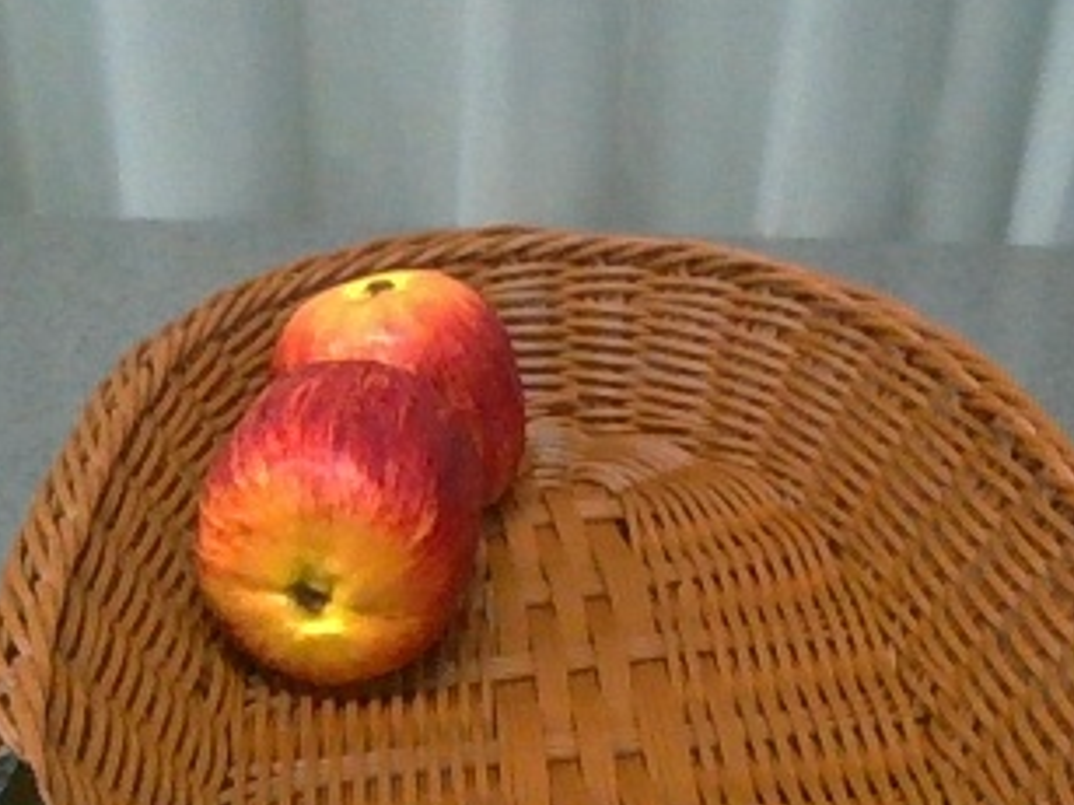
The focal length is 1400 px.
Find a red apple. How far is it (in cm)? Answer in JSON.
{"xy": [425, 323], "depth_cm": 36.0}
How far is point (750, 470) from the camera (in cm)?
42.2
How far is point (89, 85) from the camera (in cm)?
65.4
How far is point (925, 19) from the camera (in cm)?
63.6
